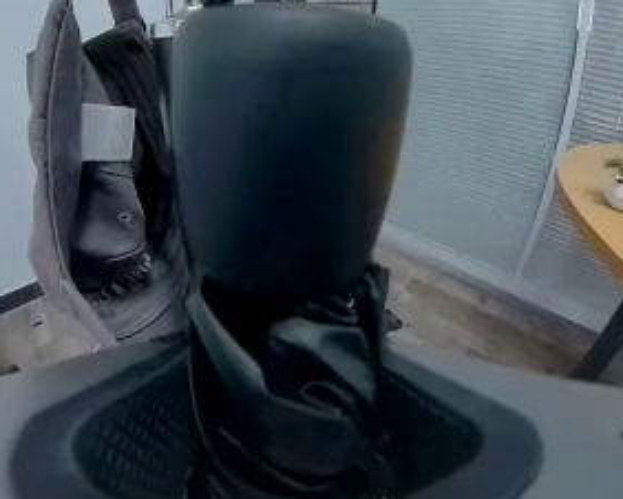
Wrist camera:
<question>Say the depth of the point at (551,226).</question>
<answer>1144 millimeters</answer>
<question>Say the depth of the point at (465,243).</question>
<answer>1444 millimeters</answer>
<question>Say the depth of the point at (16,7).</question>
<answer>655 millimeters</answer>
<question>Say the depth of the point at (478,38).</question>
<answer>971 millimeters</answer>
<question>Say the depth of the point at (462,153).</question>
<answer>1245 millimeters</answer>
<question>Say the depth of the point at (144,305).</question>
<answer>235 millimeters</answer>
